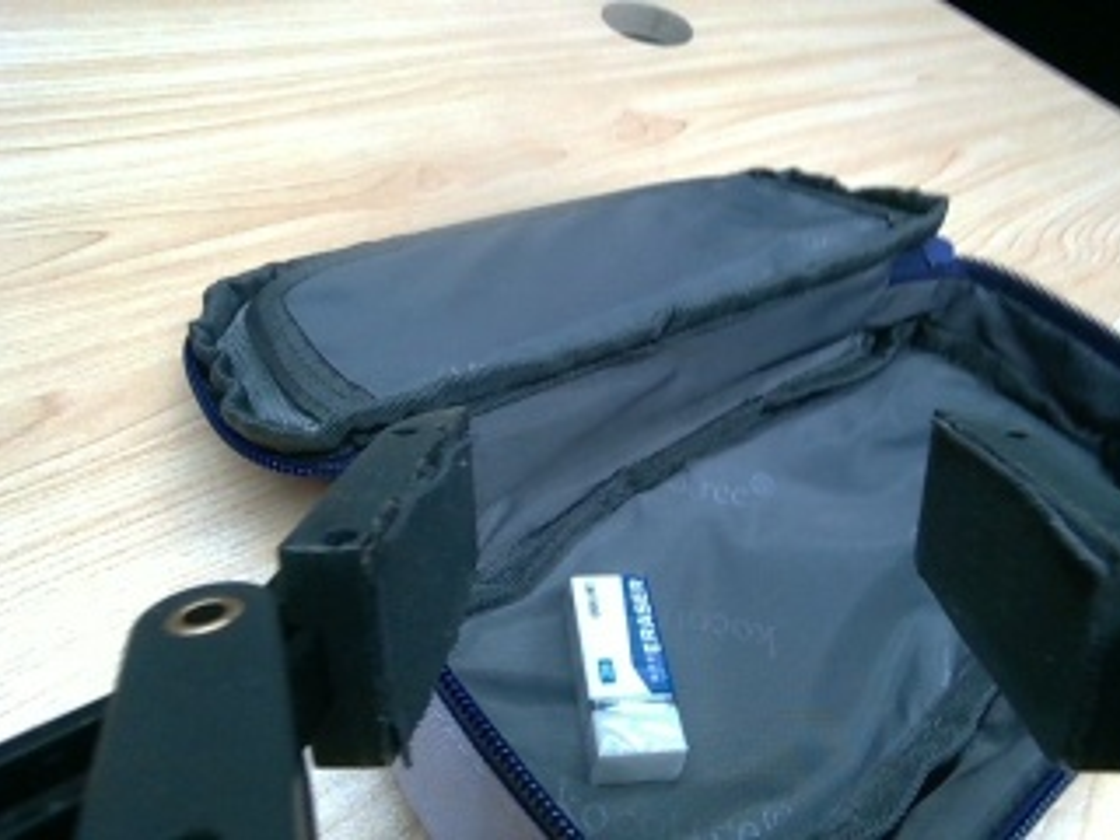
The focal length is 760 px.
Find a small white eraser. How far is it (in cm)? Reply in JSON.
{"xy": [624, 684], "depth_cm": 15.1}
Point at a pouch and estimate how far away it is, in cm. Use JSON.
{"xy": [701, 341], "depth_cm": 19.7}
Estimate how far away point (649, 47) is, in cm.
38.3
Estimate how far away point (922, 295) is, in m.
0.247
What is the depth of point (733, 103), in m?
0.363
